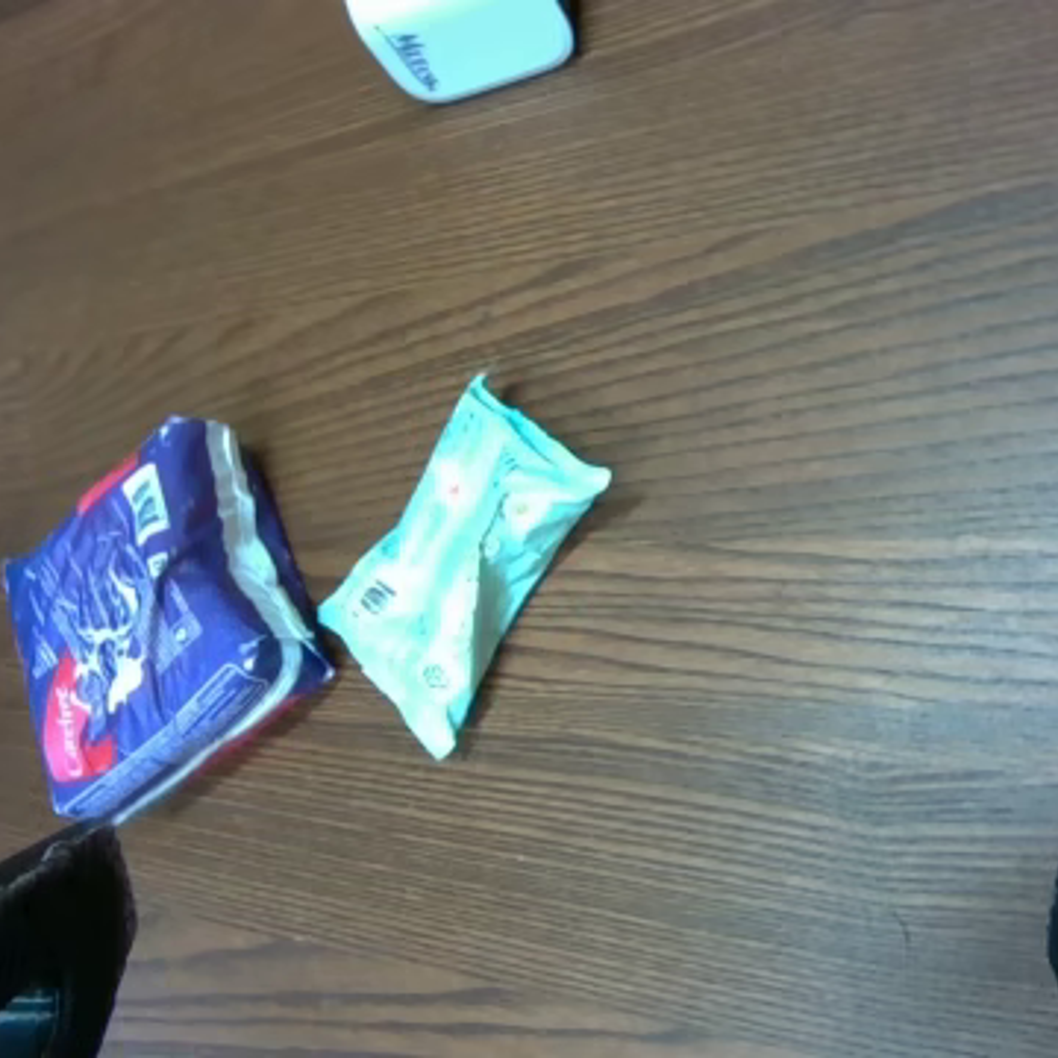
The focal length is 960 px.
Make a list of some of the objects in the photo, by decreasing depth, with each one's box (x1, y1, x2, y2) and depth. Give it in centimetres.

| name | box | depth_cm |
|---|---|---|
| purple snack package | [6, 417, 332, 820] | 37.7 |
| light blue packet | [320, 376, 611, 758] | 36.2 |

